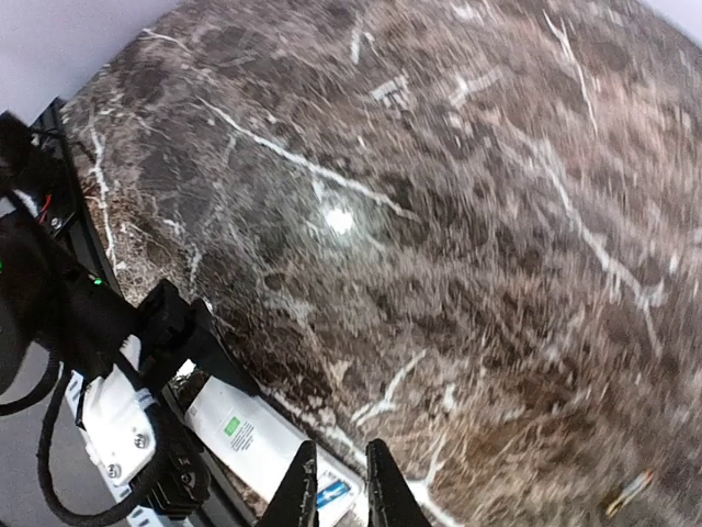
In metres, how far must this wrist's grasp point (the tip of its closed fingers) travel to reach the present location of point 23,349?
0.119

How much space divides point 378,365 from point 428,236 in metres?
0.100

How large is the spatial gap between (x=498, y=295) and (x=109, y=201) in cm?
39.8

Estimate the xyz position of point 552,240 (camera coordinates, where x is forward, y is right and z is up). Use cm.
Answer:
(25.1, 15.8, 1.7)

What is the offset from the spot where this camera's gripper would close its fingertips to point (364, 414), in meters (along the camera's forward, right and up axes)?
(0.153, 0.016, -0.052)

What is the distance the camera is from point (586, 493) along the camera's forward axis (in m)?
0.193

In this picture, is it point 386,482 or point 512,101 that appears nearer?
point 386,482

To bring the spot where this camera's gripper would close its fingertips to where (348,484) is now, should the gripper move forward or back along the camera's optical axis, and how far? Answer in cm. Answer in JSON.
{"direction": "back", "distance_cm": 2.3}

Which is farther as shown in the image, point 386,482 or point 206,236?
point 206,236

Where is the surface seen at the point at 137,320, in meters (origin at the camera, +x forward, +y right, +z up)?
(0.200, -0.121, -0.033)

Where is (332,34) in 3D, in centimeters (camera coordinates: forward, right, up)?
(36.0, -0.8, 25.1)

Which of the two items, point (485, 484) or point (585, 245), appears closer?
point (485, 484)

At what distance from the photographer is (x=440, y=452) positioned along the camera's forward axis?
22.7 centimetres

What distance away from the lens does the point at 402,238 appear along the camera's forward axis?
0.909 feet

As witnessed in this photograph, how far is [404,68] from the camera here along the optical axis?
32.4cm

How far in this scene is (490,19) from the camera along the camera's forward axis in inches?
12.78

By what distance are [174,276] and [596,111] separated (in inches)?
16.24

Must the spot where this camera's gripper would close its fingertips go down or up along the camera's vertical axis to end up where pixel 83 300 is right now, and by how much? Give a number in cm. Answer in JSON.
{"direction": "up", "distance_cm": 3.2}

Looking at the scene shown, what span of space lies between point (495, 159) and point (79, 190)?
0.460 metres

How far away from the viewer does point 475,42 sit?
1.044 feet

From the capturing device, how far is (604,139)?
0.261 m

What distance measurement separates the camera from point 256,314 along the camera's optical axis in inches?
11.21

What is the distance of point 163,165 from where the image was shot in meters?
0.355

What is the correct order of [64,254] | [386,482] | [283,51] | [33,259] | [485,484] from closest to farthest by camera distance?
[386,482] < [33,259] < [64,254] < [485,484] < [283,51]

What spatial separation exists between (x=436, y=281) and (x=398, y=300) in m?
0.030

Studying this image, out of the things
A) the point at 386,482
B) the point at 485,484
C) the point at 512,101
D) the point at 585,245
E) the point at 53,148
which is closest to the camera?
the point at 386,482

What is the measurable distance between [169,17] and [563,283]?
2.063 feet
